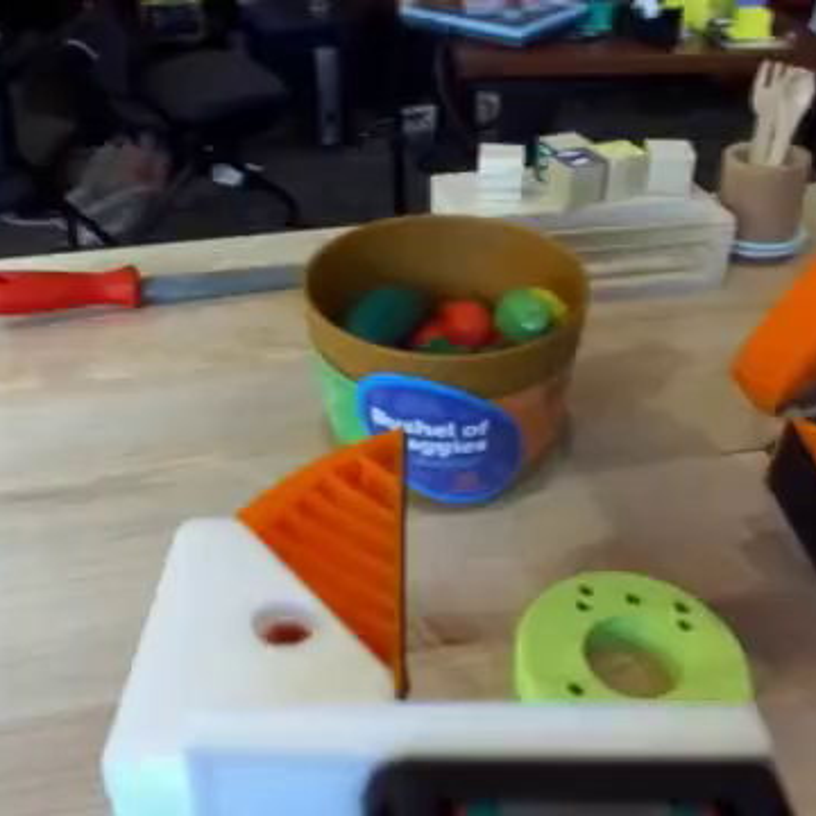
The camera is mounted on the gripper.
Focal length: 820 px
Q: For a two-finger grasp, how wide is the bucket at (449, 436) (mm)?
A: 116 mm
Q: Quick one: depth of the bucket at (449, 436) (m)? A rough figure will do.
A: 0.37 m
